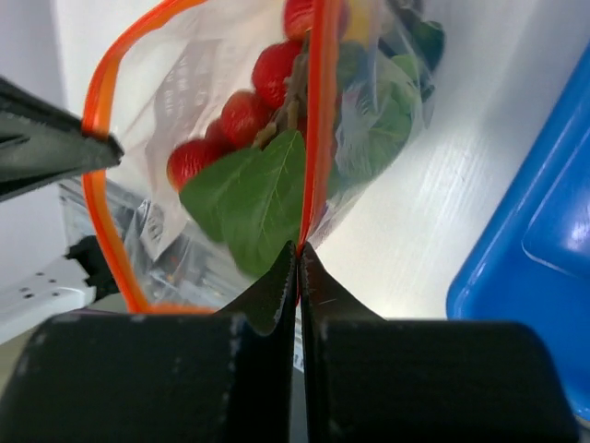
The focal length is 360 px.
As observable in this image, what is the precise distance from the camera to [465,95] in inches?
12.96

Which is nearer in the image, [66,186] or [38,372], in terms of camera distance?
[38,372]

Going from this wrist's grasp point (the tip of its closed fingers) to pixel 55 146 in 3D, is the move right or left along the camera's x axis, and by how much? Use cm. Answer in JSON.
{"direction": "left", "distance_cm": 11.7}

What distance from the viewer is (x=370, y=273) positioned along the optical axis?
42.5 centimetres

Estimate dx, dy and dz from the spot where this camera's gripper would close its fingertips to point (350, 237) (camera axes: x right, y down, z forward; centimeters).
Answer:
(6.0, 0.2, 28.0)

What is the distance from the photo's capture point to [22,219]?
2.159 ft

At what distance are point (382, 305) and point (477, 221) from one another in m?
0.149

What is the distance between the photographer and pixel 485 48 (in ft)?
1.023

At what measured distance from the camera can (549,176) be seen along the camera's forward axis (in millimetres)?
226

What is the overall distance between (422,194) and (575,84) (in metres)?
0.182

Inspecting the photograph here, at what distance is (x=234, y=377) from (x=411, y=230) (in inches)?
14.88

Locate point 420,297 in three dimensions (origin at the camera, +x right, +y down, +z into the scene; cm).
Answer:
(13.5, 8.6, 40.0)

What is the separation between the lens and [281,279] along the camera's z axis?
117 millimetres

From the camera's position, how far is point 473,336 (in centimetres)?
3.1

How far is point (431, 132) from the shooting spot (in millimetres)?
352

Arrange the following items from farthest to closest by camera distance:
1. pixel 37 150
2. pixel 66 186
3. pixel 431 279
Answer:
pixel 66 186
pixel 431 279
pixel 37 150

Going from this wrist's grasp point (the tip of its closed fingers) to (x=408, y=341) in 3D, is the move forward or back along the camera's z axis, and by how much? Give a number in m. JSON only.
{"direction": "back", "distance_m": 0.118}

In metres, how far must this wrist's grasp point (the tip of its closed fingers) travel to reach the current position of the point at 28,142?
0.138

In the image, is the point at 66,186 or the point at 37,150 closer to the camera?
the point at 37,150

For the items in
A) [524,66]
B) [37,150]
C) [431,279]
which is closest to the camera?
[37,150]

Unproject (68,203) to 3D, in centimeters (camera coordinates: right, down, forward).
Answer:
(-48.4, -3.7, 72.3)

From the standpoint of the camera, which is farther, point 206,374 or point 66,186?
point 66,186

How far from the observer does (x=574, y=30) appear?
0.912 ft

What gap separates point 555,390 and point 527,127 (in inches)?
13.65

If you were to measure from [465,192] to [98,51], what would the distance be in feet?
1.935

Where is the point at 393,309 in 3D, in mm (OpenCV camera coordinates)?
(109, 105, 422)

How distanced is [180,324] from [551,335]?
0.343 metres
